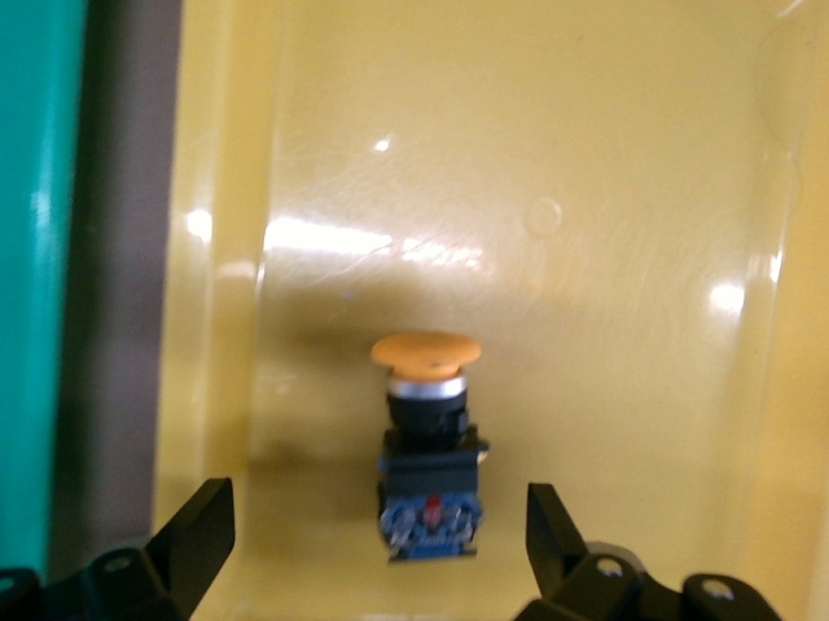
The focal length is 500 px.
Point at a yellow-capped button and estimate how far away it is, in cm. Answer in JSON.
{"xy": [419, 356], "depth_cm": 17.9}
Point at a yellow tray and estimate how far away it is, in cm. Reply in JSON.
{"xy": [565, 184], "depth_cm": 20.4}
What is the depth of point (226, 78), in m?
0.17
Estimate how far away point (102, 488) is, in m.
0.19
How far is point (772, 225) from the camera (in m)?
0.22
